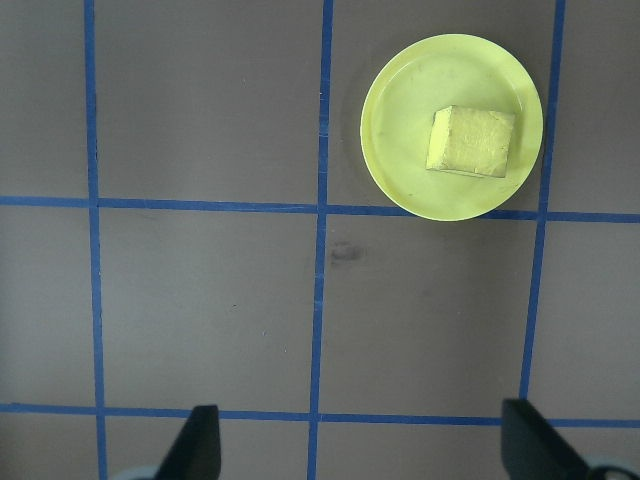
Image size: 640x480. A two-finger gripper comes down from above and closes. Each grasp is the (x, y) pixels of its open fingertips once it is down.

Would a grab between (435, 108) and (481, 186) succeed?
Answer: Yes

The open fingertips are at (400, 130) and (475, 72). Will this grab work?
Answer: No

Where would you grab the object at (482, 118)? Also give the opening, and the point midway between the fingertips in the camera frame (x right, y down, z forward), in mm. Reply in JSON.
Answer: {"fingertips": [[455, 185], [478, 100]], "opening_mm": 84, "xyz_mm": [141, -95, 456]}

